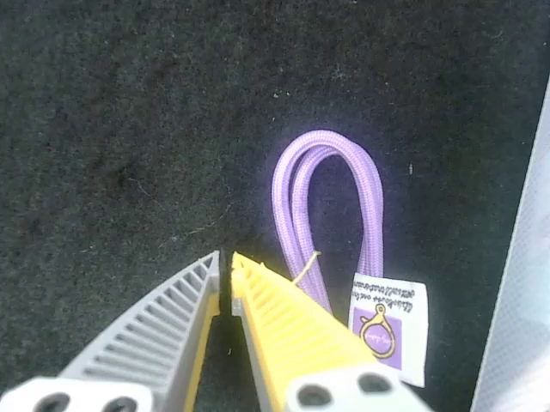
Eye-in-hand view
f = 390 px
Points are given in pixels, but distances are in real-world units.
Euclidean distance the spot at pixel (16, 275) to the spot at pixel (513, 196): 176 millimeters
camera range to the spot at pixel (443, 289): 137 millimeters
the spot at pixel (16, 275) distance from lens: 134 millimeters
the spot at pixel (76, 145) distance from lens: 137 millimeters
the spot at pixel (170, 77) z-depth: 139 millimeters
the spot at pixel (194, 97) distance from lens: 139 millimeters
